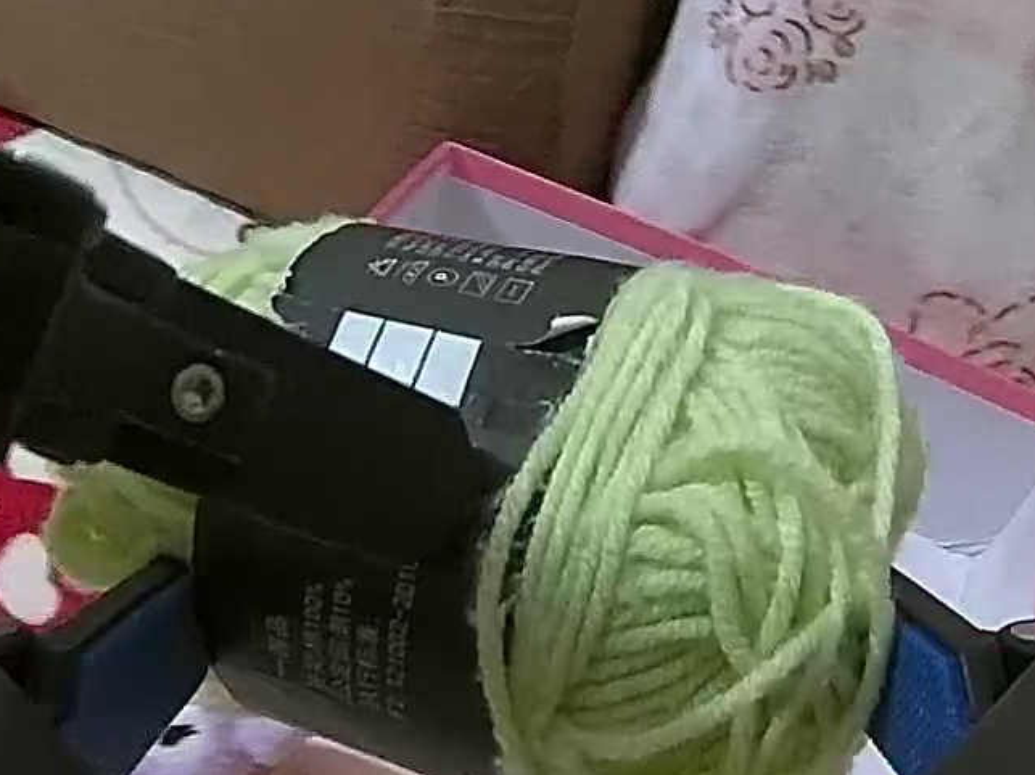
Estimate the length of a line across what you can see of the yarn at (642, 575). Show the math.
Physical size ≈ 3.9 cm
Opposite edges: (481, 545), (891, 623)
Apparent size = √((891 - 481)² + (623 - 545)²) = 417 px
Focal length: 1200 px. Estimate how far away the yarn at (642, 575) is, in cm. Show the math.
Depth = focal length · physical size / apparent size = 1200 · 3.9 / 417 = 11.2 cm
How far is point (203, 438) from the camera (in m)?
0.092
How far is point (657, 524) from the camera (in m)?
0.107
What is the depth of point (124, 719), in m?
0.107
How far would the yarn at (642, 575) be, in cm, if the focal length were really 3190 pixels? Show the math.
Depth = focal length · physical size / apparent size = 3190 · 3.9 / 417 = 29.8 cm
